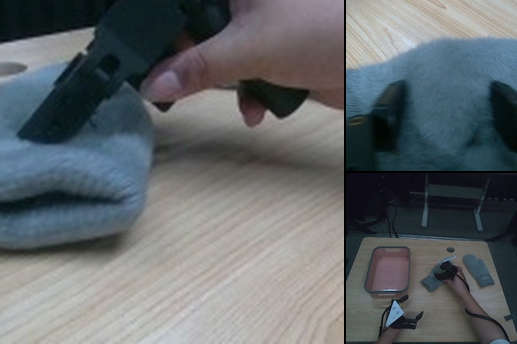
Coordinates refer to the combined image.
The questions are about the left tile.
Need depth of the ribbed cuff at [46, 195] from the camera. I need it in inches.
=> 8.9in
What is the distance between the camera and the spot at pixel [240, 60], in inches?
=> 10.3in
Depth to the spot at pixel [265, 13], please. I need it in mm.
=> 257mm
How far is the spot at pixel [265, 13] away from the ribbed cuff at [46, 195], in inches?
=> 5.2in
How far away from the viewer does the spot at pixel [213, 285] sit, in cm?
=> 21.5cm
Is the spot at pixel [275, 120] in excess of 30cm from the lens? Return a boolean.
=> true
